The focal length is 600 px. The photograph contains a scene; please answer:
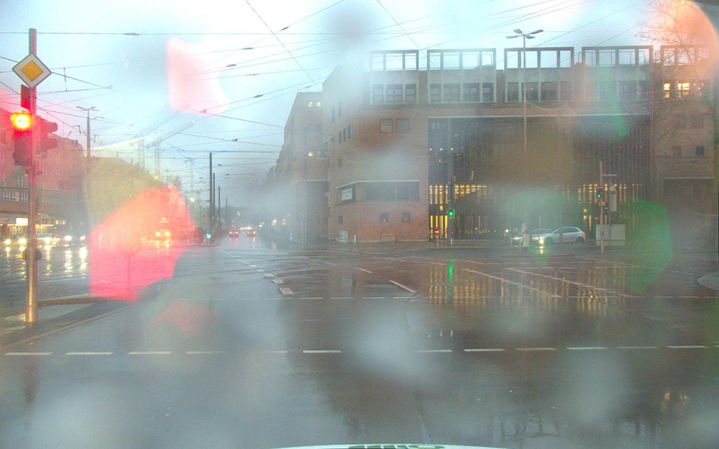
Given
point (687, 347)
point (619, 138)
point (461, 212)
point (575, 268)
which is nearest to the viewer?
point (687, 347)

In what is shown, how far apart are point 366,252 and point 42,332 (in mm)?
57686

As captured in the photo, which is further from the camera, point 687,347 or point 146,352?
point 687,347

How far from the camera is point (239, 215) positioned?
187 feet

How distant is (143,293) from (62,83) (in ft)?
17.0

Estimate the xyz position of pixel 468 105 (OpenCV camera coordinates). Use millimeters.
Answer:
(11318, -12079, 66186)

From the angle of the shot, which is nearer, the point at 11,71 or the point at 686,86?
the point at 11,71

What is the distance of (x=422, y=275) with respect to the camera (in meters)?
66.3

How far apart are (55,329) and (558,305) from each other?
36.6 metres

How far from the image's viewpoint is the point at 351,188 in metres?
69.9

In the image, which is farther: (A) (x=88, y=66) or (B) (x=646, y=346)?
(A) (x=88, y=66)

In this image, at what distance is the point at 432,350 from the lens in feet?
25.0

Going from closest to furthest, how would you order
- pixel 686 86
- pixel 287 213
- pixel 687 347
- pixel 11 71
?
pixel 687 347 < pixel 11 71 < pixel 686 86 < pixel 287 213

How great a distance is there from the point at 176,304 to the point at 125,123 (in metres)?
3.83

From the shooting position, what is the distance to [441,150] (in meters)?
65.5

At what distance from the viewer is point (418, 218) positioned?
66.1 m

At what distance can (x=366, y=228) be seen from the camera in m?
66.4

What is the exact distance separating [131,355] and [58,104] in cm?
493

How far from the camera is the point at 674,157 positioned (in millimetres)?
65038

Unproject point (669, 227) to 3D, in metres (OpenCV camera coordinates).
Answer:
(32.67, 0.69, 64.91)

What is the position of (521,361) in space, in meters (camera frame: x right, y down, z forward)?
(10.60, 9.11, 41.15)

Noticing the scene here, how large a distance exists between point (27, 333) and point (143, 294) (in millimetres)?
4349

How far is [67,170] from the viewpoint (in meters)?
10.1
